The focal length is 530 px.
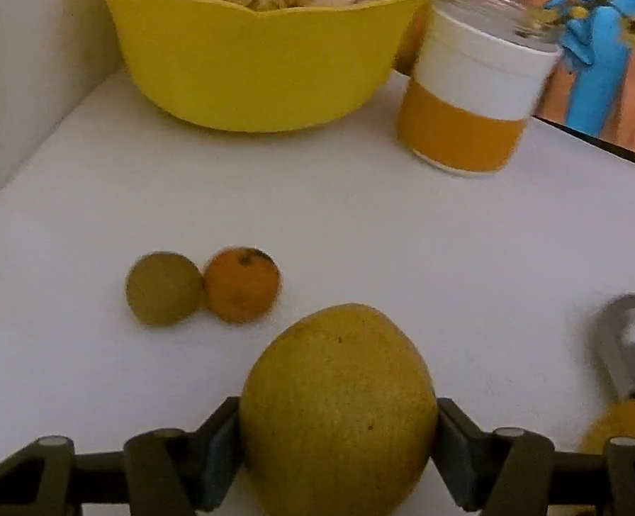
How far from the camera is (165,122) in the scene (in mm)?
300

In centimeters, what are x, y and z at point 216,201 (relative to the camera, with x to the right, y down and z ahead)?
(-4.9, -2.8, 25.3)

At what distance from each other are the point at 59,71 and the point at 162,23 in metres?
0.095

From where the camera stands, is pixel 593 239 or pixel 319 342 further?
pixel 593 239

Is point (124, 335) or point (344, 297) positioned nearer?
point (124, 335)

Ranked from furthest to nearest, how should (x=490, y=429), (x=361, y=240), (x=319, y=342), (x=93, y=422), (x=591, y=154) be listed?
1. (x=591, y=154)
2. (x=361, y=240)
3. (x=490, y=429)
4. (x=93, y=422)
5. (x=319, y=342)

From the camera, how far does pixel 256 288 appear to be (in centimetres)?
19.1

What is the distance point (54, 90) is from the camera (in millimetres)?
269

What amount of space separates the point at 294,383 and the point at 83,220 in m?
0.151

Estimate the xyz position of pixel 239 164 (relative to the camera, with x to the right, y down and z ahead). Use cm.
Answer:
(-4.2, -5.1, 28.1)

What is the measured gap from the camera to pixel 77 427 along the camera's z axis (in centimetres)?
15.5

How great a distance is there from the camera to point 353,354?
0.130 meters

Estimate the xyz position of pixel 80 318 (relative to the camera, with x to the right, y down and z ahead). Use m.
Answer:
(-0.091, 0.022, 0.187)

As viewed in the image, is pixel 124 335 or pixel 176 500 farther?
pixel 124 335

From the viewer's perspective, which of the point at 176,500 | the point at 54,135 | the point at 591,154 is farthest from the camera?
the point at 591,154

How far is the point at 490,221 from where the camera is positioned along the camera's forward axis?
284 millimetres

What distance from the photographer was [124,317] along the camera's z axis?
0.192 meters

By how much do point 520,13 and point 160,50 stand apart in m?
0.201

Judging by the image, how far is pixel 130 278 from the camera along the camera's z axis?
7.21 inches

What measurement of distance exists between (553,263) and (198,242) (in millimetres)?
186

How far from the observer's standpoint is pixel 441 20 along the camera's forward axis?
0.264 m

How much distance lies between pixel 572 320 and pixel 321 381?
168 mm
